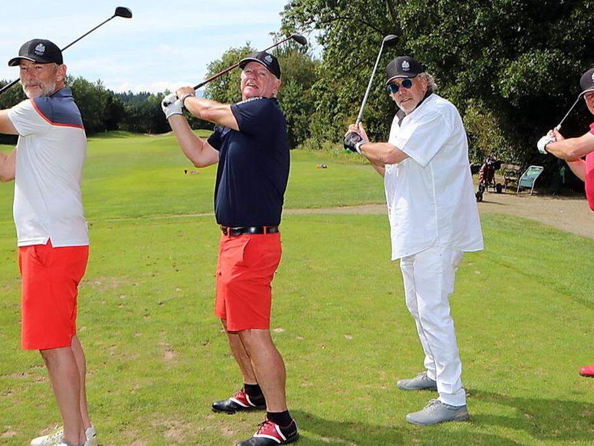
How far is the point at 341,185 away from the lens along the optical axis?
77.8 feet

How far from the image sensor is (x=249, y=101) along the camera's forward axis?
14.1 feet

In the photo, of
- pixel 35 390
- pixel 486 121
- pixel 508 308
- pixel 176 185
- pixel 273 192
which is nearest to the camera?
pixel 273 192

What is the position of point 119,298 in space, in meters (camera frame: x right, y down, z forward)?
(-1.92, 0.82, 7.72)

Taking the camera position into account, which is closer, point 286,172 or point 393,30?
point 286,172

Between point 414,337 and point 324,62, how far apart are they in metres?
25.0

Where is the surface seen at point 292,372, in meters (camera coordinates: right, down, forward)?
(-0.03, 1.16, 5.45)

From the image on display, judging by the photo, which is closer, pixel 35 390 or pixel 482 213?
pixel 35 390

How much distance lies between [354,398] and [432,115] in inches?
79.3

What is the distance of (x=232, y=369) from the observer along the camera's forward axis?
5546 millimetres

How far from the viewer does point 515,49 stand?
21217 millimetres

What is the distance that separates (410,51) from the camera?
2358 cm

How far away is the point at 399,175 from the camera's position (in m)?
4.77

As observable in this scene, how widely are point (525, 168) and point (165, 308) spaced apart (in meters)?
19.8

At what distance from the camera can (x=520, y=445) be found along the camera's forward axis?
4.11 m

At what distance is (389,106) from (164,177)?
12026mm

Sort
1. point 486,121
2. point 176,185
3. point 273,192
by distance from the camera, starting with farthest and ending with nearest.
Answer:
1. point 486,121
2. point 176,185
3. point 273,192

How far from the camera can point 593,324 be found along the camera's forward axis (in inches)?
262

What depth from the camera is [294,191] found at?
72.3 feet

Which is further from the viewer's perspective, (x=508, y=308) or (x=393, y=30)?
(x=393, y=30)

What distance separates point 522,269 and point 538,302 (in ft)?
5.97

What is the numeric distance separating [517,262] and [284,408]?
6259 mm

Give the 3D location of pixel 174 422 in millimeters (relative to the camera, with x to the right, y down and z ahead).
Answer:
(-783, 1277, 4535)
